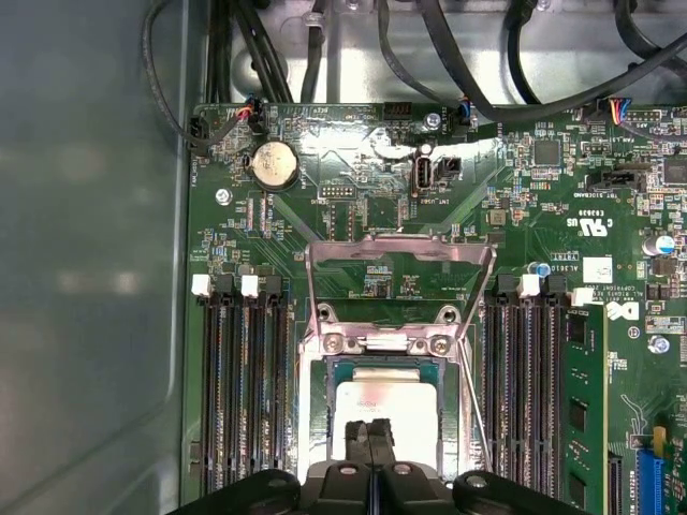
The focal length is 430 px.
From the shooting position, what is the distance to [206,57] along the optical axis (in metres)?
0.214

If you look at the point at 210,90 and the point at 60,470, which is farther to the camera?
the point at 210,90

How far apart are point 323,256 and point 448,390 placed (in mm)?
80

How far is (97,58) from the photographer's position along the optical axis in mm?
129

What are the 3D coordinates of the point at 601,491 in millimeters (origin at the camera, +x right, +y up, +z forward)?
(96, -85, 155)

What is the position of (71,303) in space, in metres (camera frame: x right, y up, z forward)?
(-0.076, -0.012, 0.118)

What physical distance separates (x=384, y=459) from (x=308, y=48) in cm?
18.9

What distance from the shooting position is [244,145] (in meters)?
0.195

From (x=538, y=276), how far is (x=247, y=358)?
12.8 centimetres

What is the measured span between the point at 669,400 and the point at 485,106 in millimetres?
152

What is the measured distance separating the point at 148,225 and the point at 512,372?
0.534 ft

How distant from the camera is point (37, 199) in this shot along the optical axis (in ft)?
0.343

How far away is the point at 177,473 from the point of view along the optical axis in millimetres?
189

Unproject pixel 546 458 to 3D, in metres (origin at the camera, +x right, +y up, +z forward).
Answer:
(0.089, -0.085, 0.183)

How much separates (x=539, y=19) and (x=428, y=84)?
2.50 inches

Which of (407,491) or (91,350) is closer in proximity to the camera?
(407,491)

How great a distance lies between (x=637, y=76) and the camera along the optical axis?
0.582 feet

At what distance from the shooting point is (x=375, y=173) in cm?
19.3

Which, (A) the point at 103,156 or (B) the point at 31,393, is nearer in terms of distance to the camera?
(B) the point at 31,393

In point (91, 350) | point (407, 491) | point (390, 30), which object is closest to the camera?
point (407, 491)

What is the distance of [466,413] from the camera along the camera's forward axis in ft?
0.609

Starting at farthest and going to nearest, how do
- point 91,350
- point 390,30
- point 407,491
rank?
point 390,30
point 91,350
point 407,491

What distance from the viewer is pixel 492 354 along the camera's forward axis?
0.610ft
